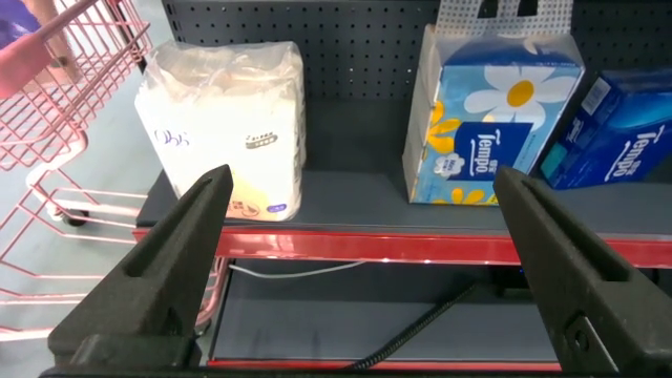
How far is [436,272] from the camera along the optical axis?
2.836ft

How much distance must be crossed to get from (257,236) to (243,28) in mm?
345

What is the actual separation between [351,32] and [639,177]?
0.482 m

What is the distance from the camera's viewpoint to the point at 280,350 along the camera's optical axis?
749 millimetres

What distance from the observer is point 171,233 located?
3.66 inches

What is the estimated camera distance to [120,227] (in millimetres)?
1027

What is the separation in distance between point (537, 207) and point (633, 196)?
0.527 meters

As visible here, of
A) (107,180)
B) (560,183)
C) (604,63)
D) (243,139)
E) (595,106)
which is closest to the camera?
(243,139)

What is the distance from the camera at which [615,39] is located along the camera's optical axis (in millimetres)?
543

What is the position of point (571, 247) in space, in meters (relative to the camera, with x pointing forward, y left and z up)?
(0.090, -0.062, -0.015)

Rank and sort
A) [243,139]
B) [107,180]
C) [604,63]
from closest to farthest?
1. [243,139]
2. [604,63]
3. [107,180]

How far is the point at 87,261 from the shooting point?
96.8 centimetres

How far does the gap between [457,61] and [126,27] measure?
18.62 inches

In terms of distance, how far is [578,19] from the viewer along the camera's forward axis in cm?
52.2

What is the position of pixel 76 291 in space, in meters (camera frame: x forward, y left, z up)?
(0.909, 0.689, -0.271)

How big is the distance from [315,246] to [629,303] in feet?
1.260

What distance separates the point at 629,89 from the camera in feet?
1.259

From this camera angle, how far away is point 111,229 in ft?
3.353

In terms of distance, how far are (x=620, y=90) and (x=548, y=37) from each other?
12.1 centimetres

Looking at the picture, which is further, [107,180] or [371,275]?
[107,180]

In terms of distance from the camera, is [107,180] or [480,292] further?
[107,180]

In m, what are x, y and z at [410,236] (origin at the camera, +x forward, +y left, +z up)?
(0.438, -0.094, -0.060)
